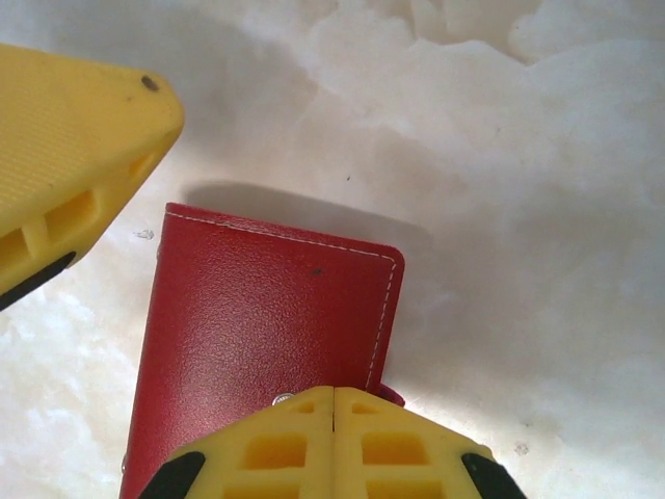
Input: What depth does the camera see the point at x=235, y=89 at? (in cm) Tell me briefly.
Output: From where the picture was taken, the point at x=235, y=89 is about 13.4 cm away.
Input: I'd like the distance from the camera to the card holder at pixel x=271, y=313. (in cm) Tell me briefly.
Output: Looking through the camera, the card holder at pixel x=271, y=313 is about 11.7 cm away.
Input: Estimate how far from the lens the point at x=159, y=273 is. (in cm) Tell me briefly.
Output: The camera sees the point at x=159, y=273 at a depth of 12.1 cm.
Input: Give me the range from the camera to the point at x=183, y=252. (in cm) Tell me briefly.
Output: Relative to the camera, the point at x=183, y=252 sits at a depth of 11.8 cm.
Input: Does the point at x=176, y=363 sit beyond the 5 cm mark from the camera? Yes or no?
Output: yes
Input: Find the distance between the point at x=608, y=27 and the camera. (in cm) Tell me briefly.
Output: Relative to the camera, the point at x=608, y=27 sits at a depth of 11.8 cm.
